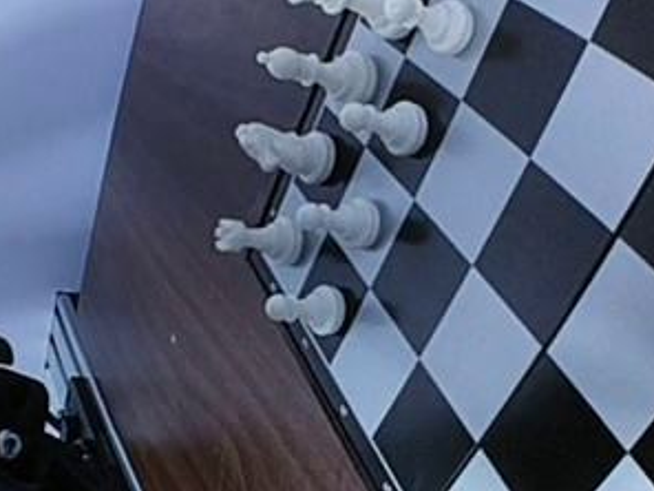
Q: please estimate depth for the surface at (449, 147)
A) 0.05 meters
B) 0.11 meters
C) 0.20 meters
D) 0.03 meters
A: C)
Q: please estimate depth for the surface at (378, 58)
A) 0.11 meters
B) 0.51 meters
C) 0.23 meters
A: C)
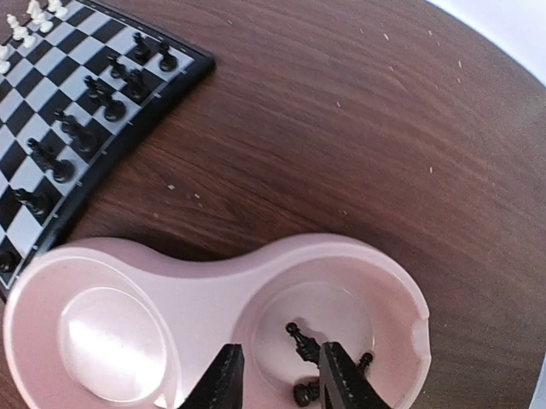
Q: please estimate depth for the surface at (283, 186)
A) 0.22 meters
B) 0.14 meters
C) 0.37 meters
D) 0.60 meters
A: A)
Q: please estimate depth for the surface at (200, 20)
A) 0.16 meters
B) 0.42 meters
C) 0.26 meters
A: C)
